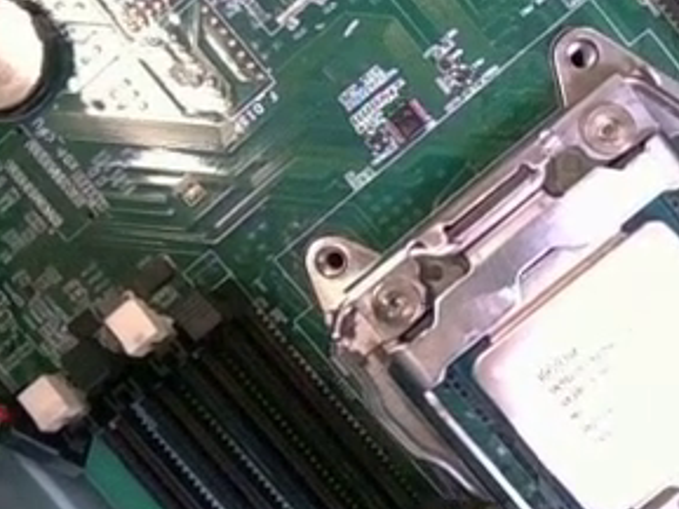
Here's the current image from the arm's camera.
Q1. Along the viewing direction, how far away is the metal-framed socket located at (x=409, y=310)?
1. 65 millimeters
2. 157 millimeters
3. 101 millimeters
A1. 2

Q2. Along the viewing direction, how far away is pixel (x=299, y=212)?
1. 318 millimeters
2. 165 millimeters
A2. 2

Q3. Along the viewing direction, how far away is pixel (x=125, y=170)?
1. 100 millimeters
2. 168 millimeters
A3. 2

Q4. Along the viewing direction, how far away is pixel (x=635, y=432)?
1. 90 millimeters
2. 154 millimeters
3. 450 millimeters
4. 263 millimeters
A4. 2

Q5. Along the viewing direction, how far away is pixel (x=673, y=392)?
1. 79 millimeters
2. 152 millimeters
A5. 2

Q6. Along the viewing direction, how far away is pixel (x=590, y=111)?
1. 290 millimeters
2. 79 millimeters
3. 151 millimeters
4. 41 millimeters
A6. 3

